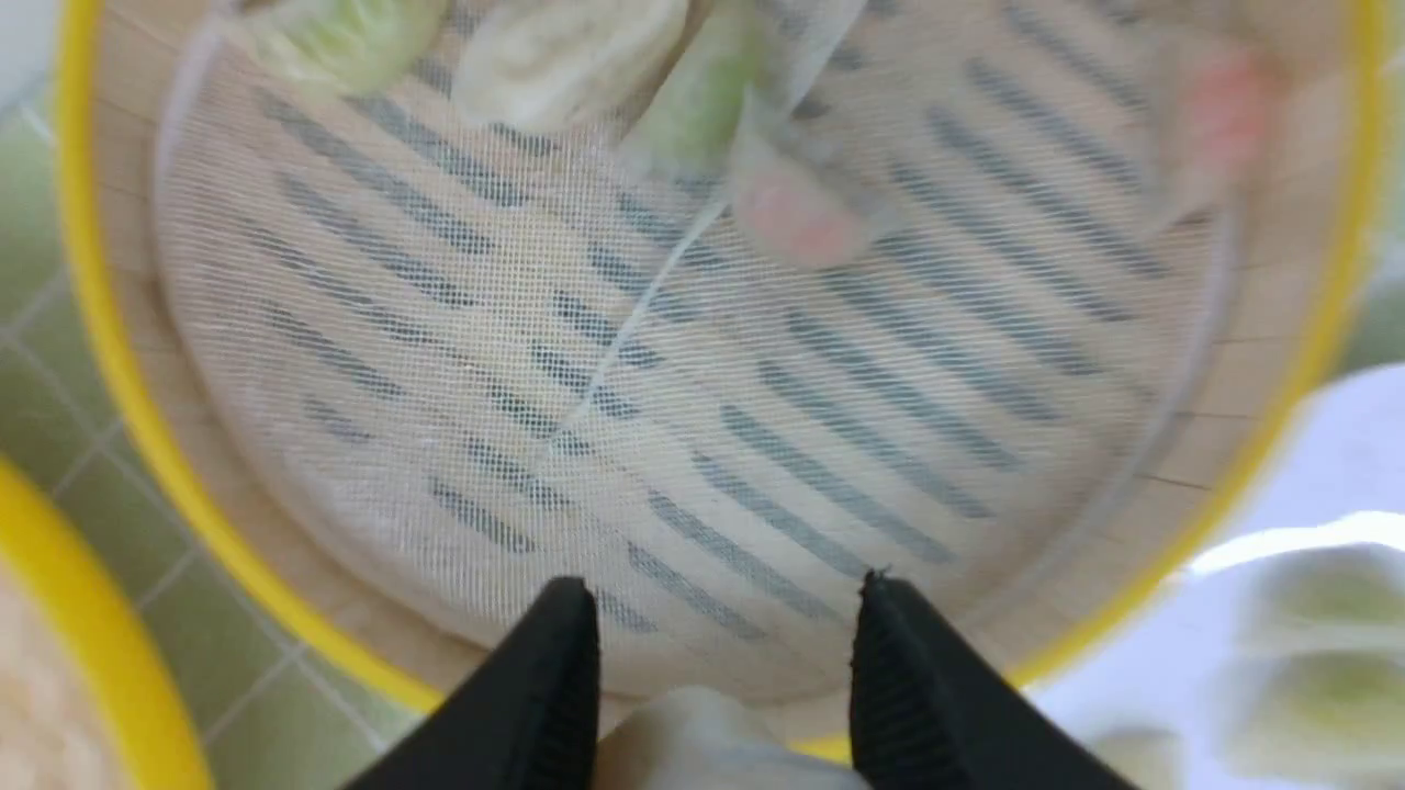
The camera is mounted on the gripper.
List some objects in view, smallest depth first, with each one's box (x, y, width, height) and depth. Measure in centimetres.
yellow rimmed round container: [0, 459, 213, 331]; 18.7 cm
white dumpling: [452, 0, 236, 134]; 21.2 cm
green dumpling: [623, 0, 146, 179]; 21.9 cm
yellow rimmed round container: [58, 0, 1332, 756]; 22.5 cm
white dumpling: [1238, 548, 167, 109]; 24.2 cm
white dumpling: [1222, 654, 183, 129]; 24.4 cm
white plate: [1030, 365, 375, 425]; 25.0 cm

